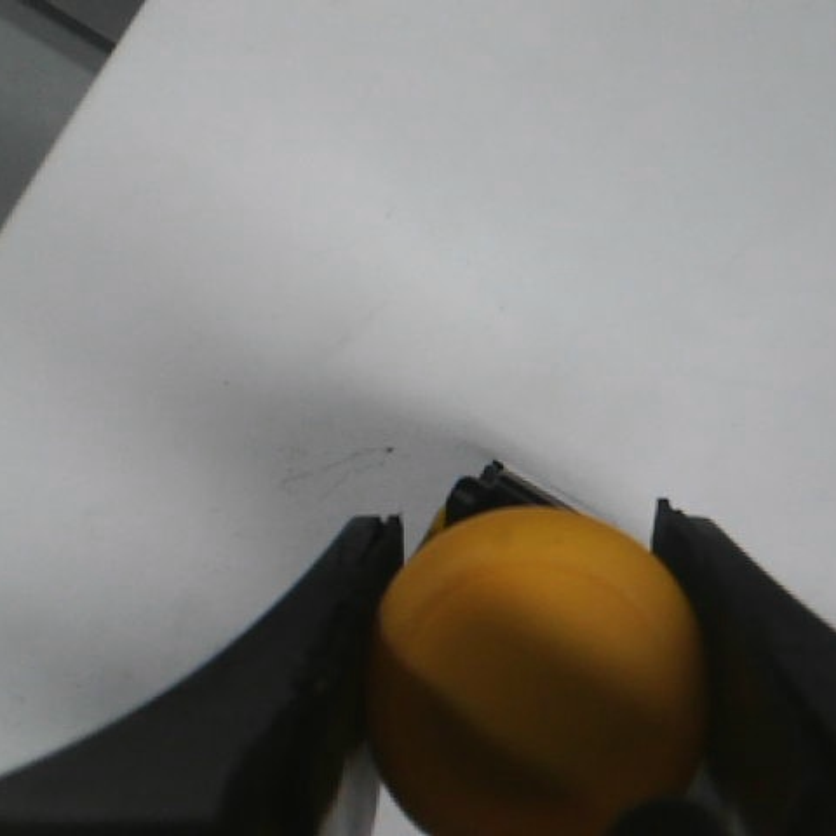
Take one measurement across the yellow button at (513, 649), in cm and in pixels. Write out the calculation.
True size ≈ 3.8 cm
Opposite edges: (373, 649), (701, 649)
Size in the image = 701 − 373 = 328 px
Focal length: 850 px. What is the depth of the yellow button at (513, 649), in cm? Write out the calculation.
Distance = focal length × true size ÷ size in the image = 850 × 3.8 ÷ 328 = 9.8 cm
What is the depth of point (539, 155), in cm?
19.8
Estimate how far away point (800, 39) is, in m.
0.21
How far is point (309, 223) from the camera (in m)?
0.19
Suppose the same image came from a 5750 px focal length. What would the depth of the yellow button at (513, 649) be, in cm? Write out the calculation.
Distance = focal length × true size ÷ size in the image = 5750 × 3.8 ÷ 328 = 66.6 cm
